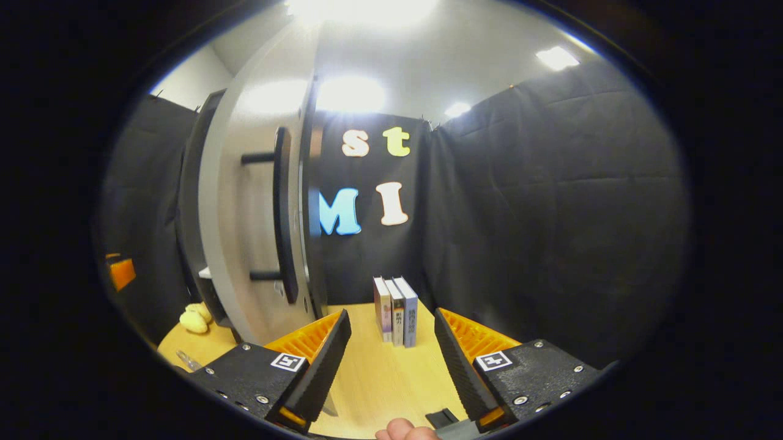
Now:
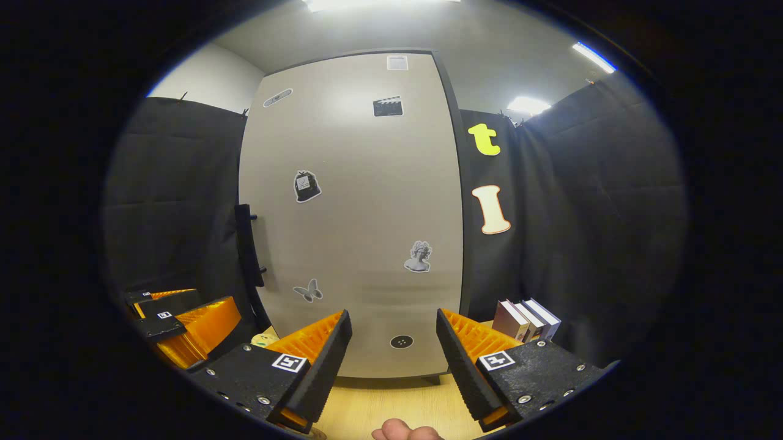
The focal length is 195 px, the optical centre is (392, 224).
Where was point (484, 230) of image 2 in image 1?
[383, 221]
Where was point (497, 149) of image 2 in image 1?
[406, 150]
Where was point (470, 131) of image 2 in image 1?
[384, 133]
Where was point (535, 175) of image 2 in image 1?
[438, 174]
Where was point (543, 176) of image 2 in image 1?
[445, 175]
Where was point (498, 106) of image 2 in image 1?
[421, 111]
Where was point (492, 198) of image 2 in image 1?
[393, 193]
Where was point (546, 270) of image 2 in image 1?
[444, 258]
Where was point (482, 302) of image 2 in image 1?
hidden
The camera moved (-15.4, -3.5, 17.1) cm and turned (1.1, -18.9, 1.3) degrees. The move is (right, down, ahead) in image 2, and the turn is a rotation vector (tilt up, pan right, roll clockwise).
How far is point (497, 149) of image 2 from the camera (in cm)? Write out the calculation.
Match in image 1: (406, 150)
Lens distortion: too large to triangulate
Depth ≈ 98.7 cm
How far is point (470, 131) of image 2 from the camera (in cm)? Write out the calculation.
Match in image 1: (384, 133)
Lens distortion: too large to triangulate
Depth ≈ 100.9 cm
